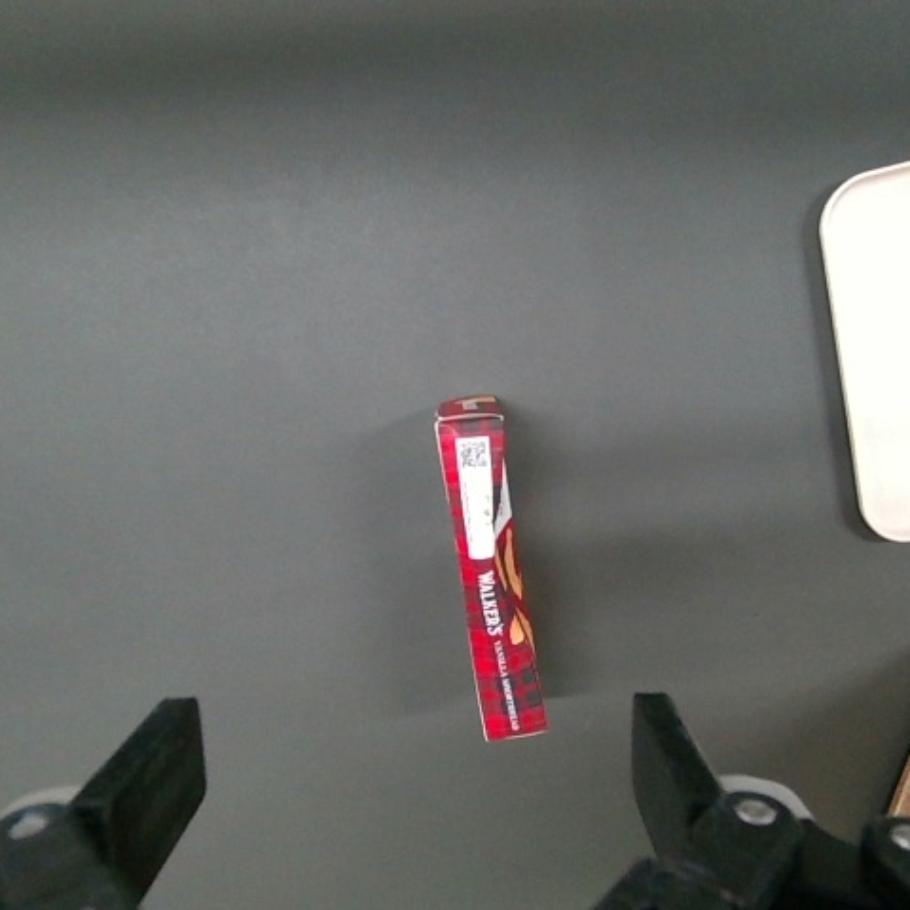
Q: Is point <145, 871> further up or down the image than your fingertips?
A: down
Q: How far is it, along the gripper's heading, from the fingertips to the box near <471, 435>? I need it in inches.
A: 11.2 inches
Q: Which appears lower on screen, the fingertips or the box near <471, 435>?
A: the fingertips
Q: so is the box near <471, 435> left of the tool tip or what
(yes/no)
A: no
